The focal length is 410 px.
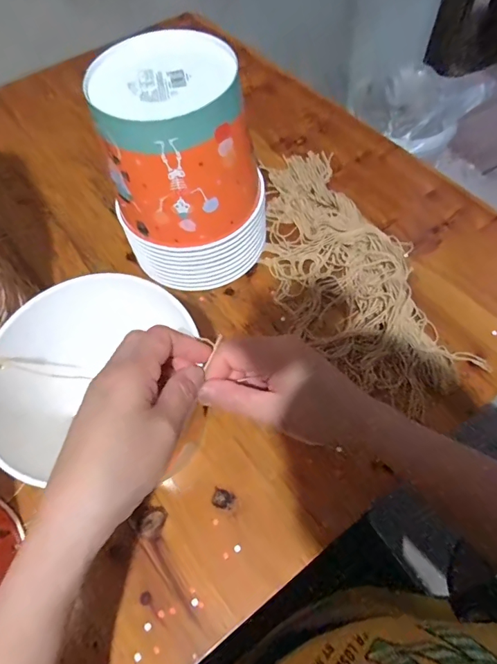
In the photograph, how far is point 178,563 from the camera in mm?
359

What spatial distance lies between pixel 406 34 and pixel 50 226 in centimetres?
110.2

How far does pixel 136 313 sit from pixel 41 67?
641 millimetres

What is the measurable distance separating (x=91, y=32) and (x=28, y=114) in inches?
8.32

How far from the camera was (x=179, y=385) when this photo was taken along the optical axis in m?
0.263

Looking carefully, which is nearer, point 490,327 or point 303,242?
point 490,327

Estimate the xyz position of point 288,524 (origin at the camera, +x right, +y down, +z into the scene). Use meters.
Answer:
(0.035, 0.171, 0.368)

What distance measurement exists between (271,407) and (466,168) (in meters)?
1.646

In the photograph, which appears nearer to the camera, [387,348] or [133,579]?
[133,579]

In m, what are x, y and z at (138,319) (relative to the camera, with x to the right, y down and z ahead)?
(-0.092, -0.010, 0.345)

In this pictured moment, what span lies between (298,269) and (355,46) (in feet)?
3.400

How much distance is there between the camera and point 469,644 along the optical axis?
0.782 feet

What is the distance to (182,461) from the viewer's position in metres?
0.397

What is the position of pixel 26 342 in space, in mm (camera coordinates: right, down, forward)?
(-175, 8, 325)

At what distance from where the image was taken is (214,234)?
42.1cm

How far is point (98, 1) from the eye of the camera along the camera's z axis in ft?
2.374

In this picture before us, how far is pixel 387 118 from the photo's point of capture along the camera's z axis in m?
1.071

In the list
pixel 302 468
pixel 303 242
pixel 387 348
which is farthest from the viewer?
pixel 303 242

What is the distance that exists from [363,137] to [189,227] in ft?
1.131

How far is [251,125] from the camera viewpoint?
0.631 meters

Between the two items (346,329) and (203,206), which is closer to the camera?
(203,206)

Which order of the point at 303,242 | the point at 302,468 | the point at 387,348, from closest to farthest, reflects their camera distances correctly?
the point at 302,468 → the point at 387,348 → the point at 303,242

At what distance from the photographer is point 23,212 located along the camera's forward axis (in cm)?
55.6
